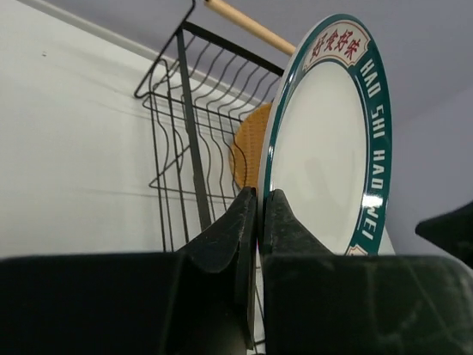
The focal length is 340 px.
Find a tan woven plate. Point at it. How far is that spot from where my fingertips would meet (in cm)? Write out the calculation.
Where the fingertips would meet: pixel (263, 190), depth ≈ 14.9 cm
Tan woven plate: pixel (245, 159), depth ≈ 59.5 cm
Ahead = object depth - fingertip depth = 59.5 - 14.9 = 44.6 cm
Right of the fingertips ≈ -5.1 cm
Down from the fingertips ≈ -0.6 cm
Straight-line distance = sqrt(ahead^2 + right^2 + down^2) = sqrt(44.6^2 + (-5.1)^2 + (-0.6)^2) = 44.9 cm
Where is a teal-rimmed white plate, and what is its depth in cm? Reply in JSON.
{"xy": [327, 143], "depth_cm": 24.4}
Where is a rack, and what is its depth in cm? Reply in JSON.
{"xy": [203, 84], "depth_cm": 67.0}
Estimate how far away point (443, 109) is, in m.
0.969
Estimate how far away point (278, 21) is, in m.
0.629
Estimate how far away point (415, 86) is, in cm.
89.4
